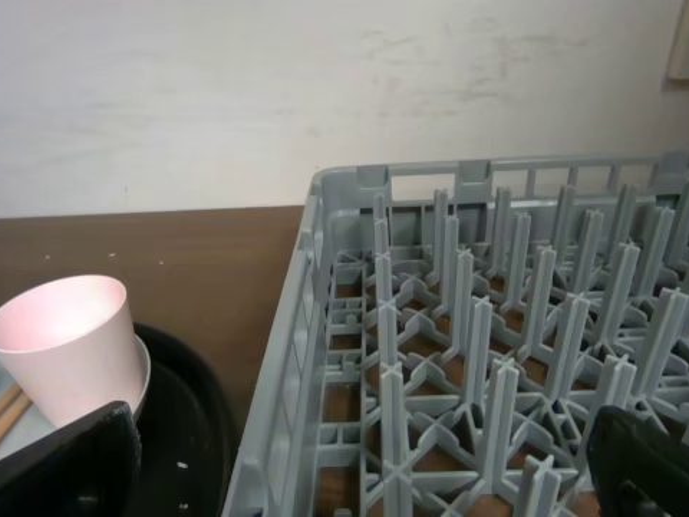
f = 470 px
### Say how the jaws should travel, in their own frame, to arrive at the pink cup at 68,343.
6.4 inches left, then 3.2 inches down, then 5.6 inches forward

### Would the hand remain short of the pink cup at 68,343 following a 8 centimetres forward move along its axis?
yes

